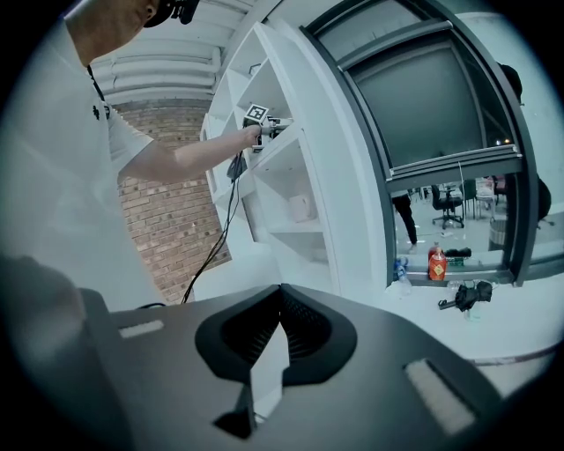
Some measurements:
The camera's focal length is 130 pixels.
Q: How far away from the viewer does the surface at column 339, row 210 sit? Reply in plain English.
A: 32.3 centimeters.
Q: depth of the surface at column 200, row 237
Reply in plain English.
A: The camera is 106.8 centimeters from the surface at column 200, row 237.
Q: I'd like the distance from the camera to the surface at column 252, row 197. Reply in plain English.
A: Roughly 110.0 centimeters.
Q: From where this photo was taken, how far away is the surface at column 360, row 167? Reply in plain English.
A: I'd estimate 46.5 centimeters.
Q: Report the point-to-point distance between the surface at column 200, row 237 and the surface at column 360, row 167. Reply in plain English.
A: The distance is about 125.5 centimeters.
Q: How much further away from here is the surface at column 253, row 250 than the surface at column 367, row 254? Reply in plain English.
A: Close to 72.1 centimeters.
